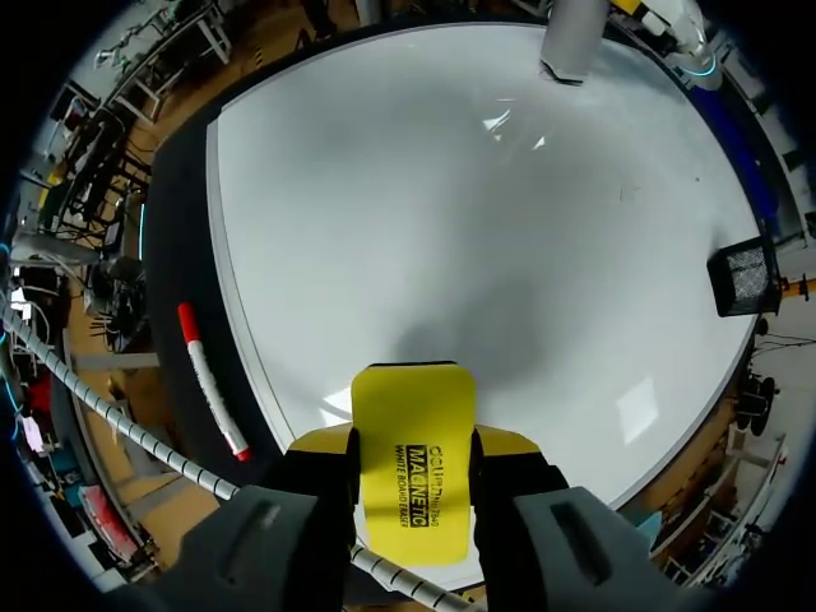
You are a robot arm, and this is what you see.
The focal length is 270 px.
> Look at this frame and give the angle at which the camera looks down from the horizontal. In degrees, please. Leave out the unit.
83
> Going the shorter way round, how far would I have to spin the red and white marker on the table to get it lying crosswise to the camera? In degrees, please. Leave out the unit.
60
